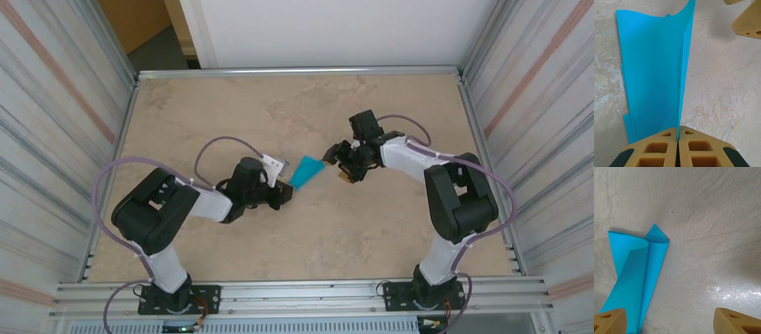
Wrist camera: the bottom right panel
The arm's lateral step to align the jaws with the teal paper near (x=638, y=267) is 3 centimeters left.
